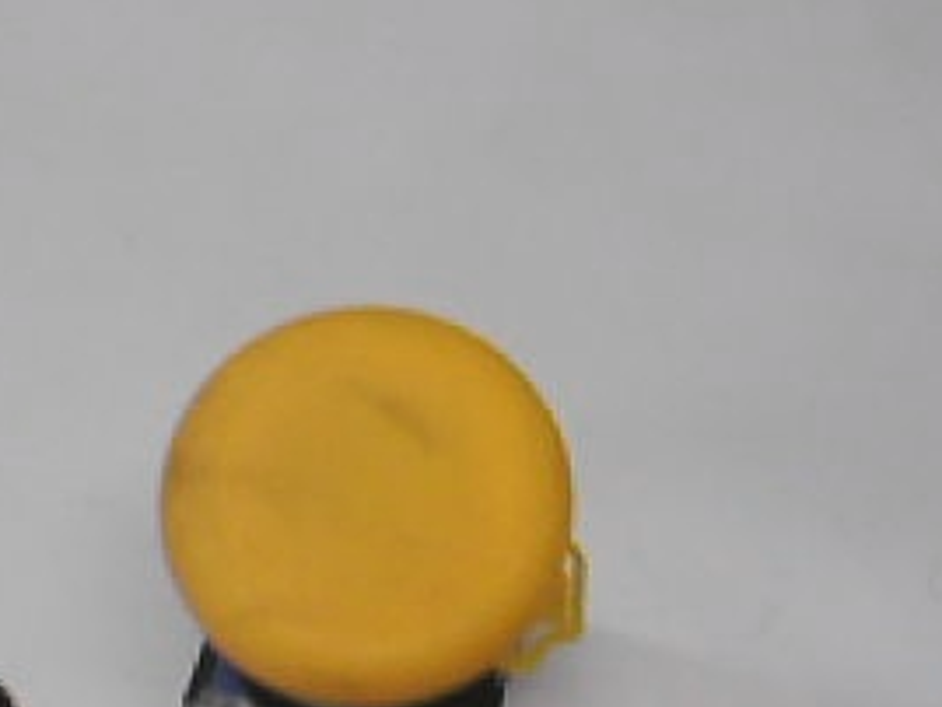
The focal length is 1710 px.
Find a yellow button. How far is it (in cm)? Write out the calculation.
Position in the image: (372, 554)
Opposite edges: (177, 573), (562, 444)
Size in pixels = √((562 - 177)² + (573 - 444)²) = 406 px
Actual size ≈ 3.7 cm
Distance = focal length · actual size / size in pixels = 1710 · 3.7 / 406 = 15.6 cm
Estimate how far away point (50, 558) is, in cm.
22.5
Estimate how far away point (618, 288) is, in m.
0.253
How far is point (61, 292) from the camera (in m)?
0.239
